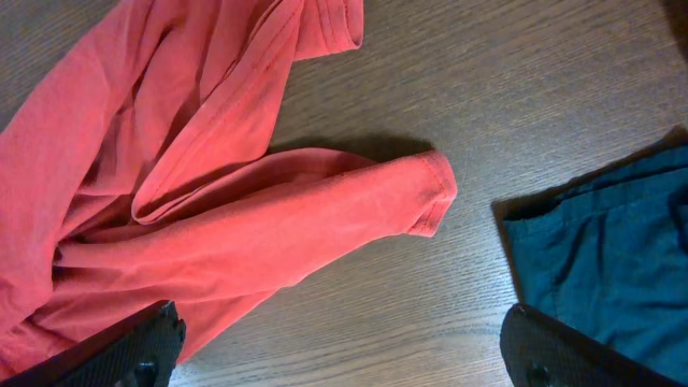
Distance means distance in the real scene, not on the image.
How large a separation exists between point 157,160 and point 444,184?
17.8 centimetres

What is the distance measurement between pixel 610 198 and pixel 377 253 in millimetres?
143

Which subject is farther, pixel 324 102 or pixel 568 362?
pixel 324 102

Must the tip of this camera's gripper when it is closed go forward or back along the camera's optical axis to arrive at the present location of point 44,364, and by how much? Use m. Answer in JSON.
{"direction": "back", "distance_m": 0.035}

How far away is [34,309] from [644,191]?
1.379ft

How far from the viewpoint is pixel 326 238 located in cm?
21.9

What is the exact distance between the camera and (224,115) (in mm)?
209

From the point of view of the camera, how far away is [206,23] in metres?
0.201

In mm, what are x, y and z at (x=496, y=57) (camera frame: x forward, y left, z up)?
(196, -88, 76)

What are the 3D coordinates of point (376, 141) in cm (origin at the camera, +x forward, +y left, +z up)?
(21.7, -2.2, 3.2)

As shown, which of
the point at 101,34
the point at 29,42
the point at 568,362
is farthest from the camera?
the point at 29,42

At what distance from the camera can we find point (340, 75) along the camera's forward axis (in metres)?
0.208

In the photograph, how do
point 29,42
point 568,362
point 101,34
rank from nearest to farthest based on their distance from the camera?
point 568,362, point 101,34, point 29,42

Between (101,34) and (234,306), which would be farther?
(234,306)

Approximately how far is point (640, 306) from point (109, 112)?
1.147 feet

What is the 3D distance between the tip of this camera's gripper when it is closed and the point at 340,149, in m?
0.140

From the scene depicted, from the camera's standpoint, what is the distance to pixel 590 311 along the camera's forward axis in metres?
0.220

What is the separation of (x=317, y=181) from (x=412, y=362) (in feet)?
0.516

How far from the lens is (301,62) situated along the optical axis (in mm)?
209

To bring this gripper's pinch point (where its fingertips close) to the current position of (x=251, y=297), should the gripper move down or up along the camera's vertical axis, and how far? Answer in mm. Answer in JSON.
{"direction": "down", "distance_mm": 41}

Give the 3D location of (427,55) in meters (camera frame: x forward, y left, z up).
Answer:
(0.200, -0.050, 0.079)

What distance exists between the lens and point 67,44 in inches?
8.75

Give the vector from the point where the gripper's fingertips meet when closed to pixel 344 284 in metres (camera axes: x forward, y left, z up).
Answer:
(0.151, -0.003, -0.030)

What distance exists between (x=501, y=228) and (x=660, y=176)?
90mm

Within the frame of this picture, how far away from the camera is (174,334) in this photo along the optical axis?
92mm

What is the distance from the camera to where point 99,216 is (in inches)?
9.49
